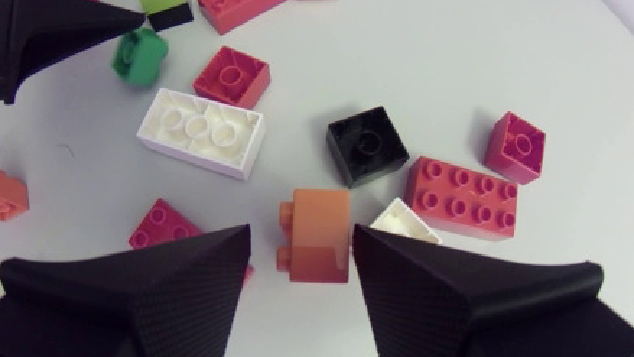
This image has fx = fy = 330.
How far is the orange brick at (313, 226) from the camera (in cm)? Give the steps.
Physical size ≈ 3.8 cm
Opposite edges: (313, 190), (313, 281)
Size in pixels = 281 - 190 = 91 px
Depth = focal length * physical size / size in pixels = 330 * 3.8 / 91 = 13.8 cm
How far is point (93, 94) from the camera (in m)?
0.196
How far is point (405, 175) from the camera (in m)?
0.177
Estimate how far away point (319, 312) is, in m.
0.149
